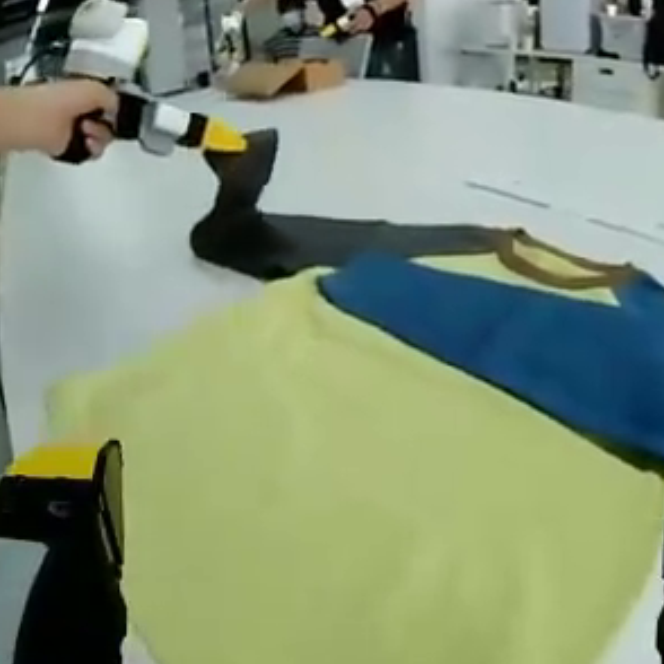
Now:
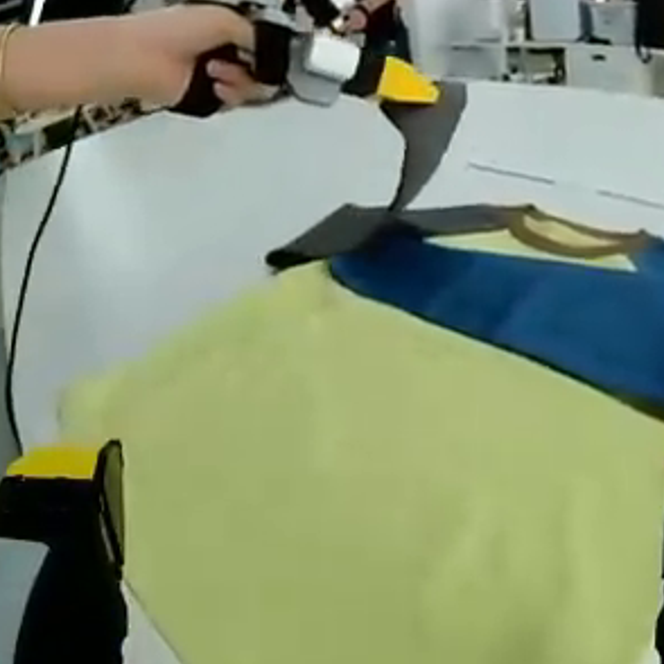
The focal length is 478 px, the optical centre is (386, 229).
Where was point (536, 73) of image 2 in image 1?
[543, 81]
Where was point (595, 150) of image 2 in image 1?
[592, 173]
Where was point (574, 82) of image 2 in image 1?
[579, 96]
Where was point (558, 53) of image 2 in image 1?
[566, 64]
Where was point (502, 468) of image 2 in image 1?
[467, 498]
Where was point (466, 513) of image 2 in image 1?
[428, 539]
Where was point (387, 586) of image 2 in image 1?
[349, 601]
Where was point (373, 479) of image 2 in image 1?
[344, 499]
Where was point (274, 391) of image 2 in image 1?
[256, 405]
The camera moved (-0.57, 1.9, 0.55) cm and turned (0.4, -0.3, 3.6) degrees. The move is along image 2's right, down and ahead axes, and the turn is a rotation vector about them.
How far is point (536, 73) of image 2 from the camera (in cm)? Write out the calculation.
Same point in image 1: (543, 81)
Lens distortion: too large to triangulate
Estimated depth ≈ 261.2 cm
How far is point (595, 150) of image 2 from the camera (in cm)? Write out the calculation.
Same point in image 1: (592, 173)
Lens distortion: too large to triangulate
Estimated depth ≈ 62.0 cm
